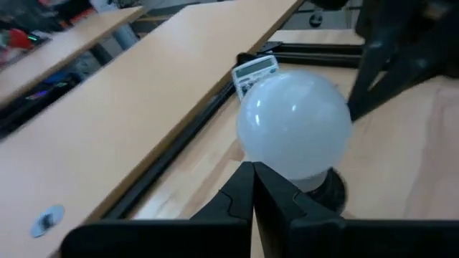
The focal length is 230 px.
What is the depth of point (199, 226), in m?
0.034
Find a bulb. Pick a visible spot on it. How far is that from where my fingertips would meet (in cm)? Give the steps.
Where the fingertips would meet: at (253, 171), depth ≈ 11.0 cm
Bulb: at (294, 125), depth ≈ 11.8 cm
Forward = object depth − fingertip depth = 11.8 − 11.0 = 0.8 cm
Right of the fingertips ≈ 2.2 cm
Down from the fingertips ≈ -2.2 cm
Straight-line distance = √(forward² + right² + down²) = √(0.8² + 2.2² + (-2.2)²) = 3.2 cm
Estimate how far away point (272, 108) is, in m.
0.121
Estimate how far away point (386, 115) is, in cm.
43.9
